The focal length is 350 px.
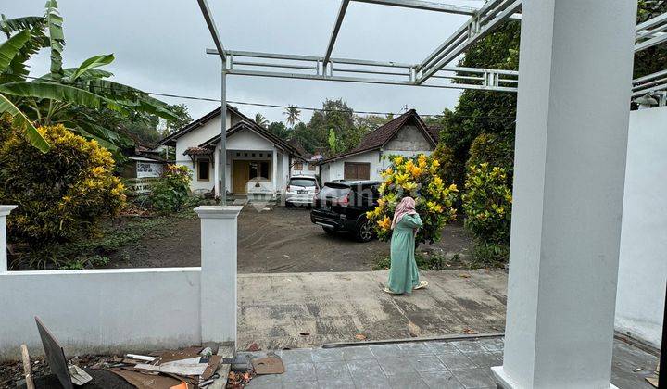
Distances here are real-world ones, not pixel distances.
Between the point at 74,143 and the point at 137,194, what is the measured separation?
9675 millimetres

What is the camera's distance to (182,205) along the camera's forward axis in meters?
14.5

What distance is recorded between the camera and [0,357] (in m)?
3.27

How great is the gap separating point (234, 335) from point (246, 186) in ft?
55.0

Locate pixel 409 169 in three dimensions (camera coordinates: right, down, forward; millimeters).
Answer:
(1394, -470, 6387)

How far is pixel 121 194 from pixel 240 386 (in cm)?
448

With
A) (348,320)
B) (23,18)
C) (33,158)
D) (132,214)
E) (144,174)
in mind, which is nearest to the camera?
(348,320)

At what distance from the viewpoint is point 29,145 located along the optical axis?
17.0ft

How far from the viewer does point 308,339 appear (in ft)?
12.5

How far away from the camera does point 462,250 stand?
8680 mm

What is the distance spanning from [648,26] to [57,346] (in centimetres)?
552

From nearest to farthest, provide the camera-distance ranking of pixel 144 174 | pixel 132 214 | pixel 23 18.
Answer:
pixel 23 18
pixel 132 214
pixel 144 174

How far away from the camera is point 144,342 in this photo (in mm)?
3387

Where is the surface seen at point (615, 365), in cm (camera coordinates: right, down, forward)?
(277, 168, 339)

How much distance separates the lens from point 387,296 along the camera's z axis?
5.23 meters

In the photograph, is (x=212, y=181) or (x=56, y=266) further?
(x=212, y=181)

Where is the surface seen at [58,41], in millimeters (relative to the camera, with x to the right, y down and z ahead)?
(-5293, -2955, 6668)

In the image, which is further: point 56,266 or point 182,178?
point 182,178

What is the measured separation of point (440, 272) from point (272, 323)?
12.3 feet

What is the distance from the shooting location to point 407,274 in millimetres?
5332

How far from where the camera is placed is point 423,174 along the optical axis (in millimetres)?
6762

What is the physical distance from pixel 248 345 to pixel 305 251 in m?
4.85

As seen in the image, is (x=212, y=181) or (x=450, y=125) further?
(x=212, y=181)
